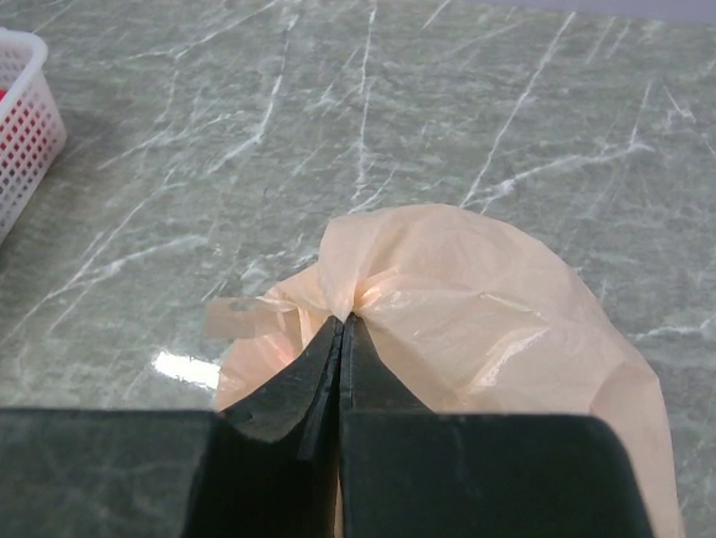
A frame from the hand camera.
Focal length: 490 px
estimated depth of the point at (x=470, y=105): 20.2 in
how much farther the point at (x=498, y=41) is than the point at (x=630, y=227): 4.9 in
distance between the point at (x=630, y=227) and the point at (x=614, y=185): 1.8 in
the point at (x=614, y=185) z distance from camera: 17.7 in
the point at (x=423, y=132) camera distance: 19.7 in
